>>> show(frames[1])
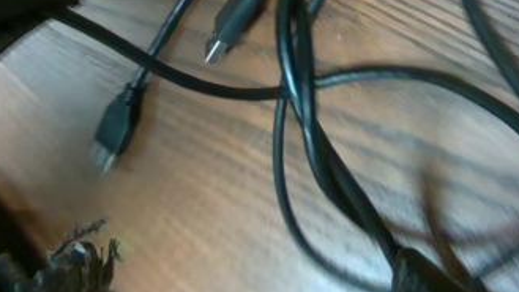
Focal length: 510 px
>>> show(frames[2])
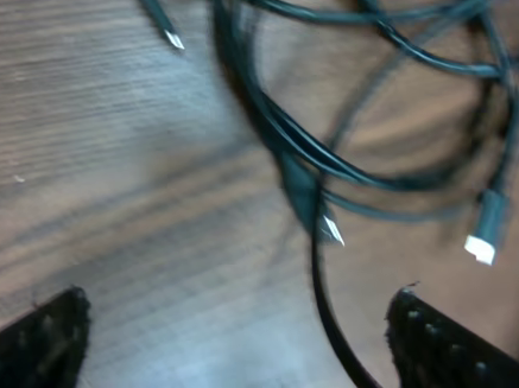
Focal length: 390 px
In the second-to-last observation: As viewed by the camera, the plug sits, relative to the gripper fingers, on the left.
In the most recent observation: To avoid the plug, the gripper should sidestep left.
